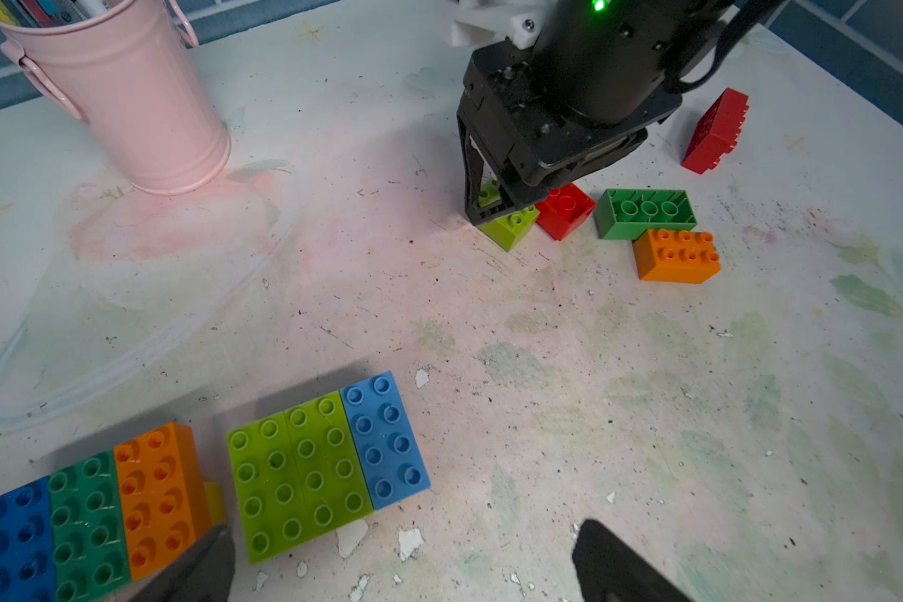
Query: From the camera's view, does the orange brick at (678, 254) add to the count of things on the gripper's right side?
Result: yes
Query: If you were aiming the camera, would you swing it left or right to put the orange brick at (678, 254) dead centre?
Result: right
